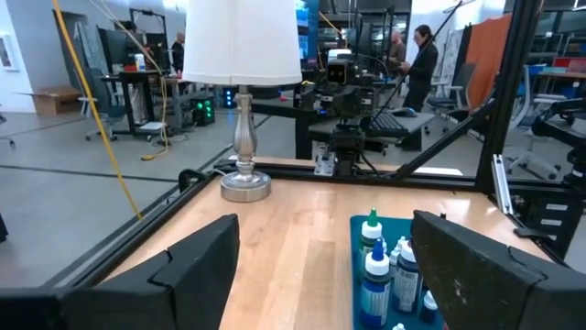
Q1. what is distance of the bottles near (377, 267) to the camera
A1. The depth is 34 cm.

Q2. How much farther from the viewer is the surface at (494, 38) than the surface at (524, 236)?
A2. About 311 cm.

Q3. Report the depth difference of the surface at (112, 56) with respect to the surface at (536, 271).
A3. The surface at (112, 56) sits 344 cm further back.

